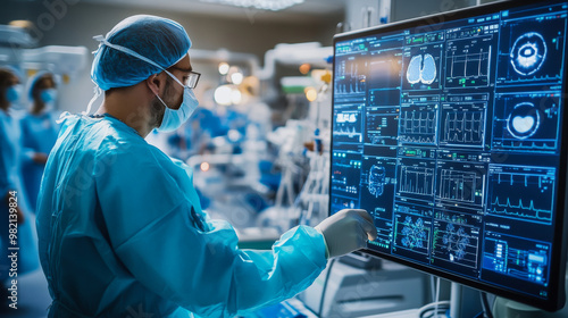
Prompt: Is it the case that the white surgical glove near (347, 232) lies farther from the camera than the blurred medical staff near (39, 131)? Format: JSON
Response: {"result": false}

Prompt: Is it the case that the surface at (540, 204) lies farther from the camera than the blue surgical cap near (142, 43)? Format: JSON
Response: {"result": false}

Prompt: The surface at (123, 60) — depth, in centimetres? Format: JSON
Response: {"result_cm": 138.1}

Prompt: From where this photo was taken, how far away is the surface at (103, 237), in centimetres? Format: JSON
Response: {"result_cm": 124.3}

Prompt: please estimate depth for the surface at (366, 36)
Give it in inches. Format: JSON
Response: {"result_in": 57.1}

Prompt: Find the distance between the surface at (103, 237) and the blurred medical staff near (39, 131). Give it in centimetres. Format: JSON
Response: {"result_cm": 283.5}

